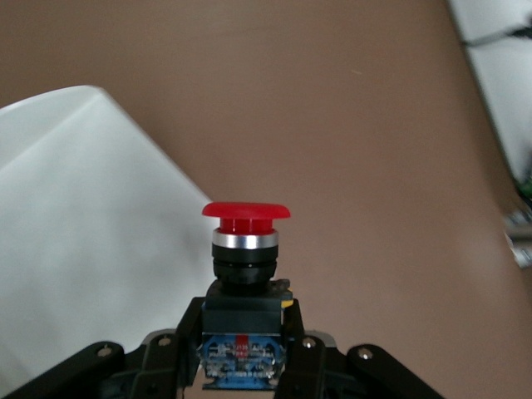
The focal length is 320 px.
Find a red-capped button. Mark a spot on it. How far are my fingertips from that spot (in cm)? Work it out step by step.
Where the fingertips would meet: at (246, 317), depth ≈ 16.4 cm
Red-capped button: at (241, 218), depth ≈ 13.6 cm
Forward = object depth - fingertip depth = 13.6 - 16.4 = -2.8 cm
Right of the fingertips ≈ 0.0 cm
Down from the fingertips ≈ -5.2 cm
Total distance = √(forward² + right² + down²) = √((-2.8)² + 0.0² + (-5.2)²) = 5.9 cm
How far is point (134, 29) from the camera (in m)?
0.483
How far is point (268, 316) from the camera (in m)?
0.128
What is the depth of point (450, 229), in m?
0.488
